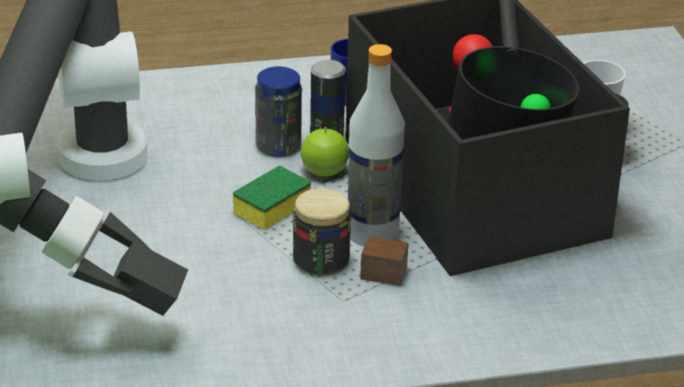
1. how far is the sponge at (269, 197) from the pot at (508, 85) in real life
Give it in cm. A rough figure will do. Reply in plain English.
Looks like 38 centimeters.
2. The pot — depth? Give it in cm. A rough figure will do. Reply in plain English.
Maybe 250 centimeters.
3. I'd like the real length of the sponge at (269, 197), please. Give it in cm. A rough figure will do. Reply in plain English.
Roughly 11 centimeters.
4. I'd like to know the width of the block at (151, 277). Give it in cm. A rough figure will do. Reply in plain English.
Approximately 9 centimeters.
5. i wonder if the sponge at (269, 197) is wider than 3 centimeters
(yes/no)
Yes.
